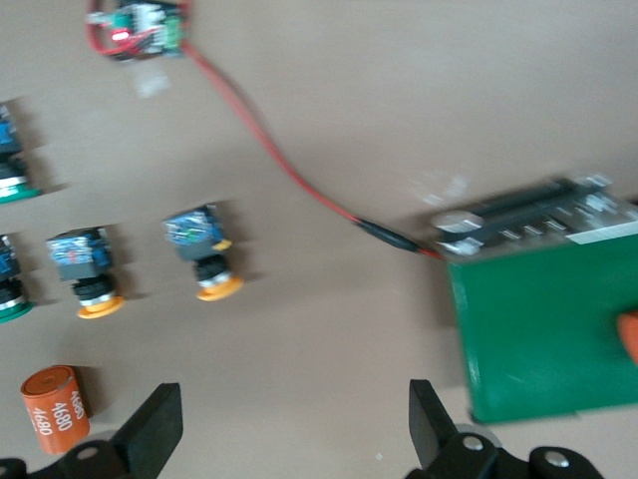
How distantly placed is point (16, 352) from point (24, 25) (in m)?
0.327

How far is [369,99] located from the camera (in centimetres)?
29.3

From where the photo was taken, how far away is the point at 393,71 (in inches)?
11.21

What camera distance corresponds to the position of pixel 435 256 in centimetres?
33.6

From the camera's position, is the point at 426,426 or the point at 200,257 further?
the point at 200,257

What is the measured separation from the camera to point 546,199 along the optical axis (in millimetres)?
271

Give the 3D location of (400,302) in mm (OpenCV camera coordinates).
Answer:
(72, 54, 356)

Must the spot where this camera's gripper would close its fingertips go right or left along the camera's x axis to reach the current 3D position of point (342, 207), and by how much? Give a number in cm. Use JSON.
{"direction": "right", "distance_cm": 2.7}

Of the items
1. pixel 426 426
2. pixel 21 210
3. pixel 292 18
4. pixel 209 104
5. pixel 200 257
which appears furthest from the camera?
pixel 21 210

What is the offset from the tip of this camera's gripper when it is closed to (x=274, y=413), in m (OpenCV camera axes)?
(-0.041, 0.122, 0.253)

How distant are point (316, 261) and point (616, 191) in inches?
9.82

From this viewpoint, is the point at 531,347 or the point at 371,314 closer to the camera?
the point at 531,347

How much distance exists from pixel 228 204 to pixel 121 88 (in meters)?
0.122

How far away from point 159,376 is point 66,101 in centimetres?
27.9

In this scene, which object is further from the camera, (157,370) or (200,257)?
(157,370)

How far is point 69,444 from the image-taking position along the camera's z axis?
409mm

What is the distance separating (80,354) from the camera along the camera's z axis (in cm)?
41.0

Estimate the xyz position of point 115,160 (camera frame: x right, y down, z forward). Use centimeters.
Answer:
(-17.6, -7.1, 32.7)

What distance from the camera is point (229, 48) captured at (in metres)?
0.287

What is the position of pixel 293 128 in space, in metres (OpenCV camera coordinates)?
(-0.023, -0.092, 0.305)

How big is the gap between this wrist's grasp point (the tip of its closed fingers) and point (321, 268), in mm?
190

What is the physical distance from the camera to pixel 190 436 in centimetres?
44.1

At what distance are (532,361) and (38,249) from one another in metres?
0.444

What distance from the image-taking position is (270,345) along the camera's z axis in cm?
38.5

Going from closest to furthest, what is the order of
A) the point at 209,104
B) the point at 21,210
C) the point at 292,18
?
the point at 292,18, the point at 209,104, the point at 21,210

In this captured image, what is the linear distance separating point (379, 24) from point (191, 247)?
0.223m

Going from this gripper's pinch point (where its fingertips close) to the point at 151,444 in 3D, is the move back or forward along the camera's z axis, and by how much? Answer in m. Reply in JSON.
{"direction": "back", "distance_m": 0.042}
